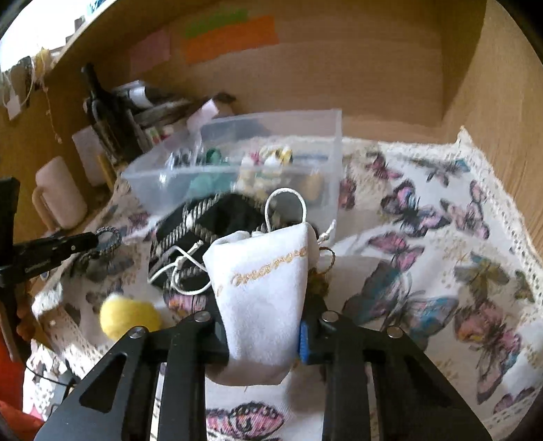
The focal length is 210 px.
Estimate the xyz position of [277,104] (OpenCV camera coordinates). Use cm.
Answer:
(1.3, -22.9, 38.1)

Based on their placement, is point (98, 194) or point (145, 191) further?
point (98, 194)

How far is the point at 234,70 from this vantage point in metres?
0.347

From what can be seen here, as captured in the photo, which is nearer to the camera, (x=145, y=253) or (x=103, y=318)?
(x=103, y=318)

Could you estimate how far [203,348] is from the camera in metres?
0.066

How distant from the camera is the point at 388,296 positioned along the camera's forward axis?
13.1cm

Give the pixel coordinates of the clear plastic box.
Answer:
(234, 156)

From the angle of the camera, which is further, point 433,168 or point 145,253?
point 433,168

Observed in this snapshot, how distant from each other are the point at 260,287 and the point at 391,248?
0.141 m

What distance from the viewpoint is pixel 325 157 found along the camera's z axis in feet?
1.002

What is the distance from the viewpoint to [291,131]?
30.1cm

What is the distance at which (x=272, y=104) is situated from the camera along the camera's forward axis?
383mm

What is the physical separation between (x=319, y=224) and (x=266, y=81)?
0.325 metres

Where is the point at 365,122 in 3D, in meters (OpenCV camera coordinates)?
(0.184, -0.190, 0.356)

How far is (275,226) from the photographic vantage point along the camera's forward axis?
0.165 m

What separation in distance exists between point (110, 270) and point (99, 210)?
243 mm

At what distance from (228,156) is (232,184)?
203 mm

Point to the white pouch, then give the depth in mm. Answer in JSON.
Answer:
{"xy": [265, 306], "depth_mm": 80}

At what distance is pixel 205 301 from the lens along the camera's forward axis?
0.514ft
